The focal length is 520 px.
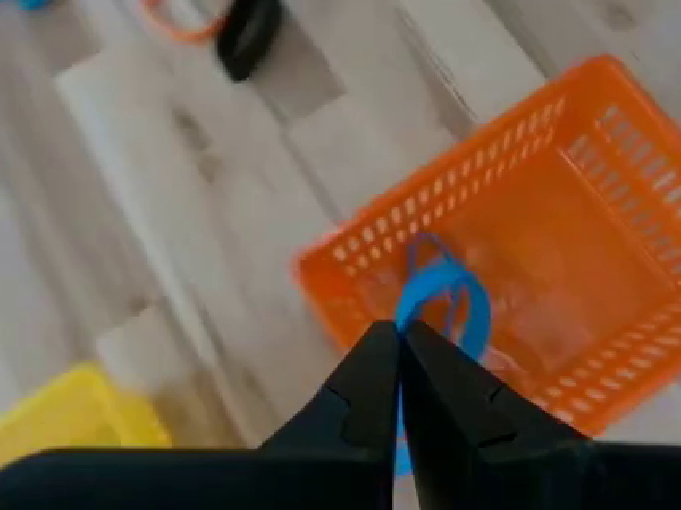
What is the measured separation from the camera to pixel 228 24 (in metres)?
0.259

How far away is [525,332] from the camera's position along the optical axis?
23.1 cm

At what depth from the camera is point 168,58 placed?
281 mm

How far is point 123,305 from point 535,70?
0.236 metres

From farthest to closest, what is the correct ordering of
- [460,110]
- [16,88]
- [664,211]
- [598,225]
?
1. [16,88]
2. [460,110]
3. [598,225]
4. [664,211]

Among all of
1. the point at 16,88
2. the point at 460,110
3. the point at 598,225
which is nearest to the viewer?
the point at 598,225

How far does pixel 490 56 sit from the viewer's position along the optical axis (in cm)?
26.0

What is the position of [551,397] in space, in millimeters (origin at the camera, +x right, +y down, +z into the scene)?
(89, 60, 214)

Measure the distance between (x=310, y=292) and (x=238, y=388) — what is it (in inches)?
3.22

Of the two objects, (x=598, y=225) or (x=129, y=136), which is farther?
(x=129, y=136)

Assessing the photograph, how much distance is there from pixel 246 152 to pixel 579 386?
0.621 feet

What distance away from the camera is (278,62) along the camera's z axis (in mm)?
273

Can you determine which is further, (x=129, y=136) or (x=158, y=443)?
(x=129, y=136)

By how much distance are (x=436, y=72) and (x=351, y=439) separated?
237mm

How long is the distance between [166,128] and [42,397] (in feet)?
0.477

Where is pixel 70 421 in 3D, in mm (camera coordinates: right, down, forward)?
(-115, 71, 222)

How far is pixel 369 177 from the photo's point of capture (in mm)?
256

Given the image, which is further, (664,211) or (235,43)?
(235,43)

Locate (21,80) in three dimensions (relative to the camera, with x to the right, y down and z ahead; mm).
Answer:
(-177, -97, 290)

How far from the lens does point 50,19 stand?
295 millimetres

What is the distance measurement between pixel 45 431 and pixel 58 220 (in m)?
0.109

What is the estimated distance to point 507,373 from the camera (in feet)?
0.750

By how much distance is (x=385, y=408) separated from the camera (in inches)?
2.65
